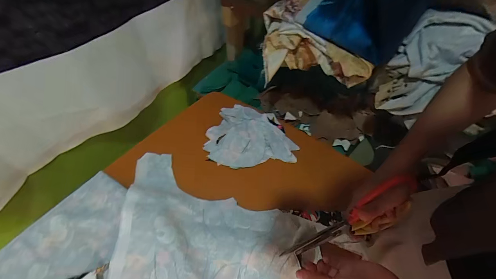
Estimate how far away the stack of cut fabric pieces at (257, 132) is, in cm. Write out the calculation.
Endpoints: (203, 148), (300, 148)
True size ~ 22.1 cm
Apparent size = 300 - 203 = 97 px
Focal length ~ 240 px
Distance = focal length * true size / apparent size = 240 * 22.1 / 97 = 54.7 cm
